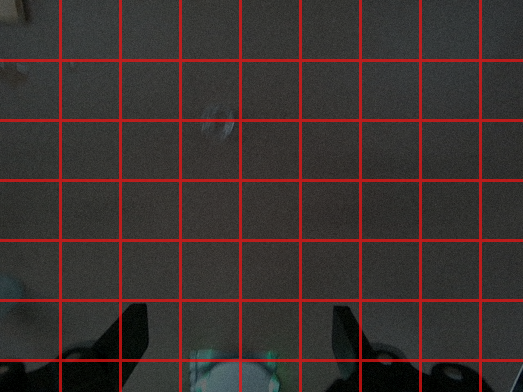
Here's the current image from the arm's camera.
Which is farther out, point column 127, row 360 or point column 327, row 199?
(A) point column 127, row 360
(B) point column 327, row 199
B
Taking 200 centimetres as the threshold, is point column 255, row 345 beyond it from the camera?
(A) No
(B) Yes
A
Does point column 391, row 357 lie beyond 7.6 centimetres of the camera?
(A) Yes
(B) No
A
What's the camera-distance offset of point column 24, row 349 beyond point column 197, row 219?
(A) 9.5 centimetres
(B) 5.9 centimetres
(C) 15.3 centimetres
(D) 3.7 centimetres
A
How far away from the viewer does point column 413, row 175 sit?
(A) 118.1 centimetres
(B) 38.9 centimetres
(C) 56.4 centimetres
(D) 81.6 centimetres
C
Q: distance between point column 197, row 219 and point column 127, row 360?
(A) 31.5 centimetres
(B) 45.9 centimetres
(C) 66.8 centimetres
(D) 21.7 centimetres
B
